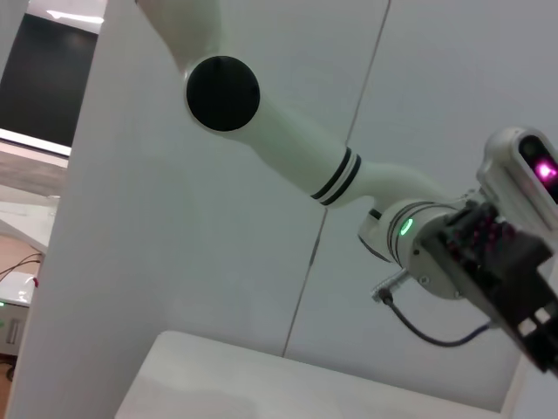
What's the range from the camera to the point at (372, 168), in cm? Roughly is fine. Approximately 48 cm
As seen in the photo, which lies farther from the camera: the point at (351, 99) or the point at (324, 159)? The point at (351, 99)
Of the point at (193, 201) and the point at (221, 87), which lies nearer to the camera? The point at (221, 87)
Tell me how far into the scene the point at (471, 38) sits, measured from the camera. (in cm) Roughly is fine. Approximately 77 cm
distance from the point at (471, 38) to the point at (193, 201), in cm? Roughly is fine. Approximately 47 cm
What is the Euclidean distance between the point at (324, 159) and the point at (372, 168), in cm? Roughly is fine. Approximately 5 cm
